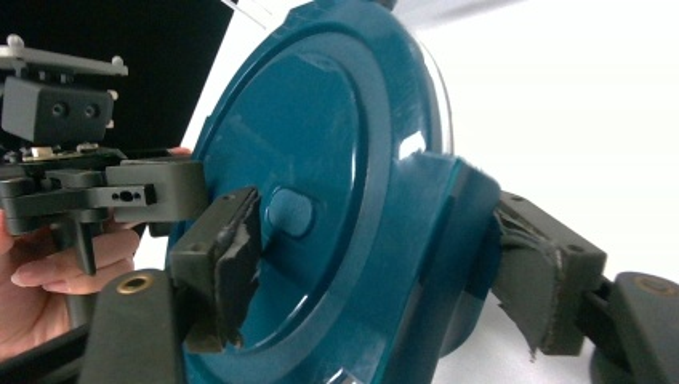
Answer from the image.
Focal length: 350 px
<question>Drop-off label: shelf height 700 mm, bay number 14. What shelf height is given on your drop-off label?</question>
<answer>The shelf height given is 700 mm.</answer>
<question>camera to the spot at pixel x=436, y=50 longer than camera to the lid at x=305, y=144? Write 1 for yes and 0 for no.</question>
<answer>1</answer>
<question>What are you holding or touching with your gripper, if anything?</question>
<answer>My gripper is at the edge of a lidded container, with a jaw on either side of it.</answer>
<question>Please report the distance between the lens and the spot at pixel x=559, y=218. Say it as you would aloud.</question>
<answer>eleven centimetres</answer>
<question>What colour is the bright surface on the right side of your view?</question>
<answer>The surface on the right is white.</answer>
<question>Find the depth of the spot at pixel x=32, y=172. Say it as you would aloud.</question>
<answer>sixteen centimetres</answer>
<question>What depth does the camera see the spot at pixel x=518, y=64 at? Say it as you would aloud.</question>
<answer>fourteen centimetres</answer>
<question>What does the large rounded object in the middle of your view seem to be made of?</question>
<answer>Shiny, hard plastic</answer>
